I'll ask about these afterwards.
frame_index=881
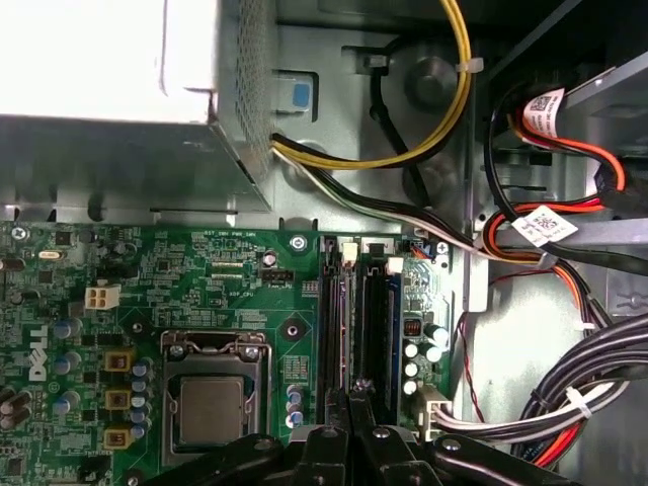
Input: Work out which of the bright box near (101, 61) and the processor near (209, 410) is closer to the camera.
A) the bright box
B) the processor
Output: A
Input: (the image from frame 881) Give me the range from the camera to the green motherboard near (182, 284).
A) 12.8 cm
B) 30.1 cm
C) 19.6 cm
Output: C
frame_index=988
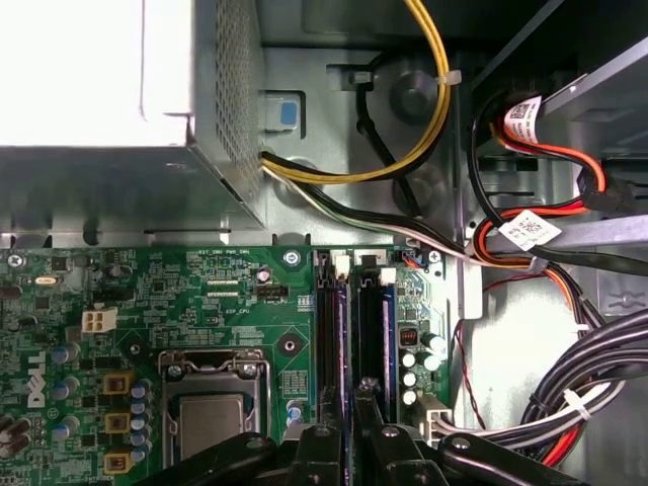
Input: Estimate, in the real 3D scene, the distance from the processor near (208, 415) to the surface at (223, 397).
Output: 1.1 cm.
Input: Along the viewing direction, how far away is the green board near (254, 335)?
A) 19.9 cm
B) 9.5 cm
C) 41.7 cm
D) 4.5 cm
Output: A
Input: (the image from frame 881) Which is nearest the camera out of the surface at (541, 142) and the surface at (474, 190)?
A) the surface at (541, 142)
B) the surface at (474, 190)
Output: A
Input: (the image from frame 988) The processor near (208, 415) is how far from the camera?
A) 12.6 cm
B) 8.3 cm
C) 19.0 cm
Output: C
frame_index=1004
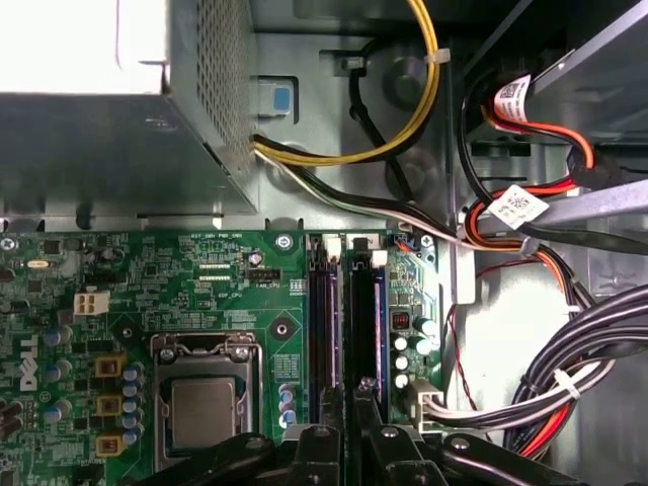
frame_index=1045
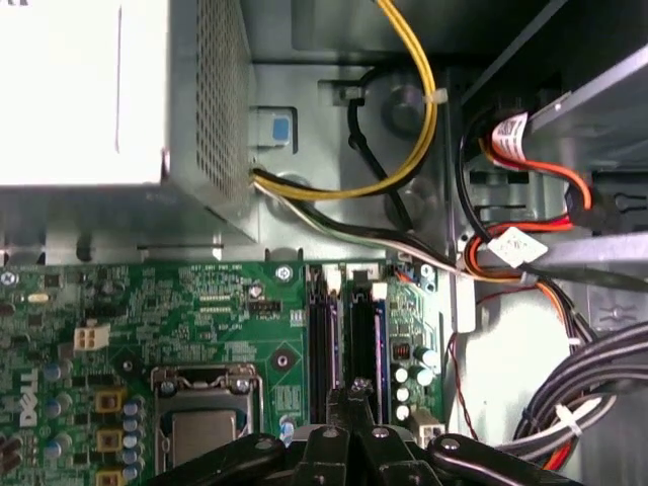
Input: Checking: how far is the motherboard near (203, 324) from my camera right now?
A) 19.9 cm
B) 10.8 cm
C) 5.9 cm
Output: A
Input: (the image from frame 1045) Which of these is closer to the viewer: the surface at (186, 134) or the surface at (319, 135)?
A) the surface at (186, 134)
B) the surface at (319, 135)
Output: A
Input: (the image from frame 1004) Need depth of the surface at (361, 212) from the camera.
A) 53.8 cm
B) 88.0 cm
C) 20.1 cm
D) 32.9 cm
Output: C
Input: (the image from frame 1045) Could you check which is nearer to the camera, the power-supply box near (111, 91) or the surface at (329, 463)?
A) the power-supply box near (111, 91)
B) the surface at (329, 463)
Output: A
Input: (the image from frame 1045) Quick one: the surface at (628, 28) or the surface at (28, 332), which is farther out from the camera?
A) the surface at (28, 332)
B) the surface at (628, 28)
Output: A
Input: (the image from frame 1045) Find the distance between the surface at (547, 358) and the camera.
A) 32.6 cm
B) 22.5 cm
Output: B
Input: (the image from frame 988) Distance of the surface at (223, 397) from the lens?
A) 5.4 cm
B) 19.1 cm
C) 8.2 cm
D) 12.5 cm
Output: B
